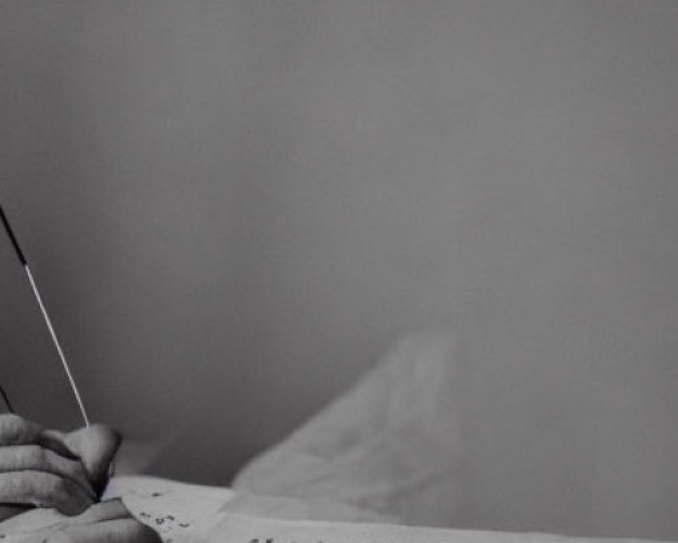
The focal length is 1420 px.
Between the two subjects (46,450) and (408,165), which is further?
(408,165)

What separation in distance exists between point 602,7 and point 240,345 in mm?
577

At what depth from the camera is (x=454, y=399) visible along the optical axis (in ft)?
5.41

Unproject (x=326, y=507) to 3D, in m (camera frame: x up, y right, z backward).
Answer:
(-0.23, -0.01, -1.40)

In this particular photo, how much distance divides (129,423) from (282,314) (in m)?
0.25

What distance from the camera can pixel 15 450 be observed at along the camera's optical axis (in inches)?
39.7

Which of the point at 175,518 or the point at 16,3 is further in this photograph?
the point at 16,3

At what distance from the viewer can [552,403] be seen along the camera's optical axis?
1.61 metres

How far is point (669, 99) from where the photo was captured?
152cm

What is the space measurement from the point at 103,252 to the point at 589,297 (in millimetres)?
603

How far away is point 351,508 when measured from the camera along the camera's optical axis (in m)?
1.56

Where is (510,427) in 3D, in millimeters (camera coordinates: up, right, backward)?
(-176, 193, -1621)

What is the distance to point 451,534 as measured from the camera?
1171mm

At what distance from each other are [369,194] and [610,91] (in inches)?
11.5

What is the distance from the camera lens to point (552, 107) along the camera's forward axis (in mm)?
1564

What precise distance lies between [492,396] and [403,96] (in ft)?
1.16

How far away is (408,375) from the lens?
167 cm

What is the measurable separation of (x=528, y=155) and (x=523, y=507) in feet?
1.30

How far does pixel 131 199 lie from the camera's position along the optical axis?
5.74 ft

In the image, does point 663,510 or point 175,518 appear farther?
point 663,510

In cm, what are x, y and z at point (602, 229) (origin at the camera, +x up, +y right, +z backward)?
(4, 28, -157)
